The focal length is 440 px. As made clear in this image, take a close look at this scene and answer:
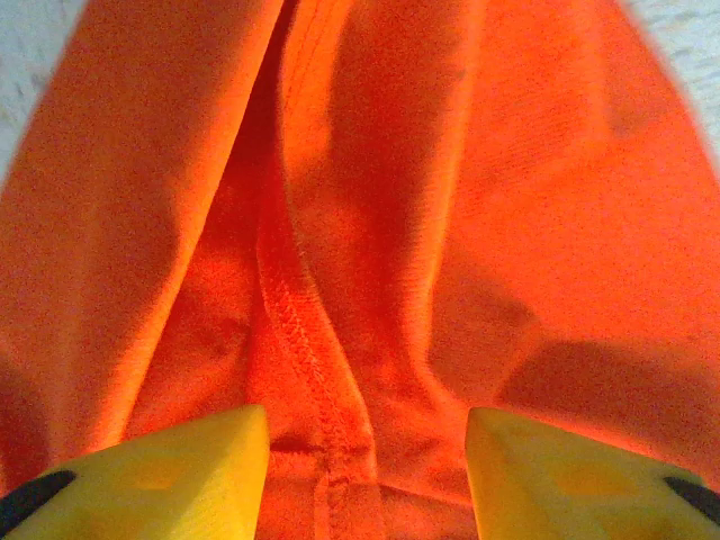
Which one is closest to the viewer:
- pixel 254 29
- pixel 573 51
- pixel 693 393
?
pixel 254 29

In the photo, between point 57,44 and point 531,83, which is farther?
point 531,83

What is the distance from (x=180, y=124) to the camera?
11.0 cm

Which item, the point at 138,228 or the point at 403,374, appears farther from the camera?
the point at 403,374

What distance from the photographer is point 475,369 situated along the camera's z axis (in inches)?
6.11

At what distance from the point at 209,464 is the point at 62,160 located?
9.5 centimetres

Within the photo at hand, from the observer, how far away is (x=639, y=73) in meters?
0.149

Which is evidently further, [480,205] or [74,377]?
[480,205]

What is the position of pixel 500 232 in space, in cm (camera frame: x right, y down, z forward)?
(5.0, -1.3, 15.5)

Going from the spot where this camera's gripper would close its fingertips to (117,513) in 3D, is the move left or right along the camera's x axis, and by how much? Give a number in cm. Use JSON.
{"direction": "left", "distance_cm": 3.4}

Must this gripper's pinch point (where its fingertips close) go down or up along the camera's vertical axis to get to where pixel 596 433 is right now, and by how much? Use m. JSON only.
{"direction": "down", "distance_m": 0.031}

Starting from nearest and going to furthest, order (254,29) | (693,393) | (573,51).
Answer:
(254,29), (573,51), (693,393)

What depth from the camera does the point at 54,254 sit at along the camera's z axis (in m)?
0.118

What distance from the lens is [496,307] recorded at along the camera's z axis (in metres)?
0.159

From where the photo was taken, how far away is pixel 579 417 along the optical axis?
0.169 meters

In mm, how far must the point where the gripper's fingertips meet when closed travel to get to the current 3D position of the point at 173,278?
64

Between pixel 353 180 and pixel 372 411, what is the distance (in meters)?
0.078

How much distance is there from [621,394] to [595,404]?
1.3 cm

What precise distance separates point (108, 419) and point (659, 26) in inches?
8.36

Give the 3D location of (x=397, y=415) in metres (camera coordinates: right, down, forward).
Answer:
(0.013, 0.052, 0.154)

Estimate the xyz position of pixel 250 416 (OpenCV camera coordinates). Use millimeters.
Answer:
(-21, 28, 83)

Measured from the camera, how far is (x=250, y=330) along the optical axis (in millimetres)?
138

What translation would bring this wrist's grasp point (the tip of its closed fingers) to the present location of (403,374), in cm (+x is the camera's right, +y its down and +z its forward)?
(1.3, 0.1, 5.5)

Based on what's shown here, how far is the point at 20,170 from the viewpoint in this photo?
11.6 cm

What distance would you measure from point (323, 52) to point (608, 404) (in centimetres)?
16.7

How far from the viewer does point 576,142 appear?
143 mm

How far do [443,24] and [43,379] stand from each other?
0.149 metres
